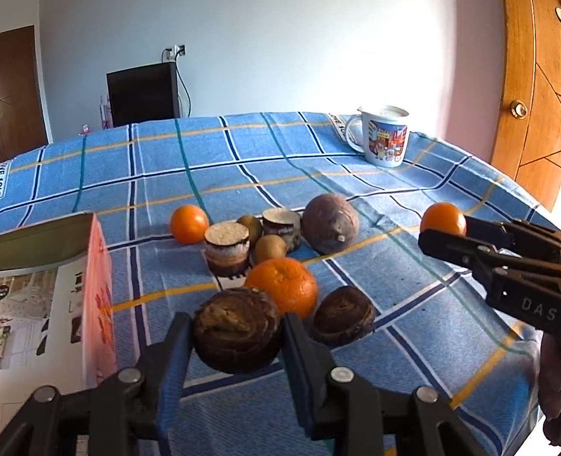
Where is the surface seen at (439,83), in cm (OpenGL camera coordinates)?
(66.6, 58.2, -94.8)

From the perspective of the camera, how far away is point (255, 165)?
42.3 centimetres

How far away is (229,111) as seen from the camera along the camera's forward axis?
5.005 ft

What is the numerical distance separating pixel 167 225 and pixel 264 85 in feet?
4.26

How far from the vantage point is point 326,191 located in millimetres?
359

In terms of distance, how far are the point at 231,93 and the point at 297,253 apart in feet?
4.77

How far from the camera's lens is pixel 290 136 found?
1.601 feet

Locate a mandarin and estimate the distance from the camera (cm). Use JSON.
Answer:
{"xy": [283, 286], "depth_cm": 16.6}

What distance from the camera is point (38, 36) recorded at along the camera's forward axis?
2.30 m

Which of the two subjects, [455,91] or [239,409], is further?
[455,91]

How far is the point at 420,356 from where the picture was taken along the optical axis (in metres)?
0.16

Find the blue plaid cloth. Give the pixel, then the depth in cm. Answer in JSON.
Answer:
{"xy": [410, 378], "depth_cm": 14.7}

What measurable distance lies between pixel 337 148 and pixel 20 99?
174.87 inches

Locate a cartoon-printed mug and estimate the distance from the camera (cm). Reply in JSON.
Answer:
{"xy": [382, 136], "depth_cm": 45.6}

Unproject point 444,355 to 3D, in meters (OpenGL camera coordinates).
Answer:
(0.115, -0.082, -0.161)

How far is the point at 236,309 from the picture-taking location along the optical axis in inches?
4.21

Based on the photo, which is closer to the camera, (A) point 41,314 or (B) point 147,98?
(A) point 41,314

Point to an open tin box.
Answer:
(101, 283)

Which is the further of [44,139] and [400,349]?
[44,139]

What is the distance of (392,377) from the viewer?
14.8 cm

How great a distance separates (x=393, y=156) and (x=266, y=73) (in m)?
1.08
